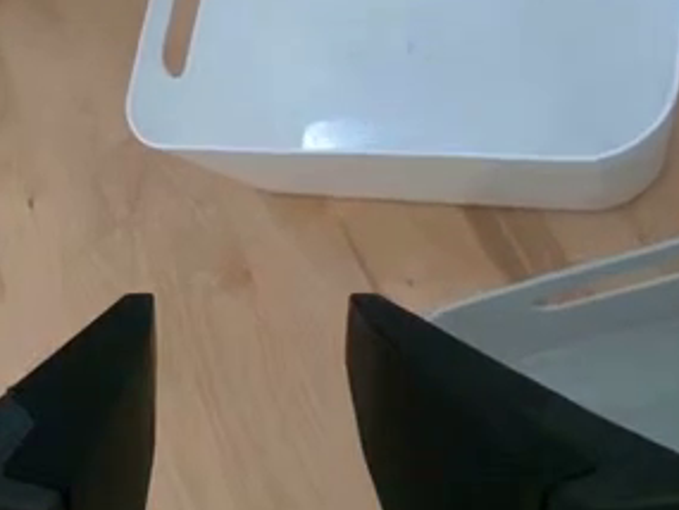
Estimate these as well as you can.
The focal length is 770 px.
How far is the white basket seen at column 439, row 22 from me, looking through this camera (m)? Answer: Maybe 0.342 m.
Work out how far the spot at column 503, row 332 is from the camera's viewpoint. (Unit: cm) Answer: The depth is 27.0 cm.
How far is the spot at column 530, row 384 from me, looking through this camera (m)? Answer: That's 0.081 m.
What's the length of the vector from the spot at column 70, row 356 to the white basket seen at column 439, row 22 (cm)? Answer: My estimate is 29.3 cm.
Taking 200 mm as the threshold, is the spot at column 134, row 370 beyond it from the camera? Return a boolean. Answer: false
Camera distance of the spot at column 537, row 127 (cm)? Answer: Its depth is about 31.8 cm.
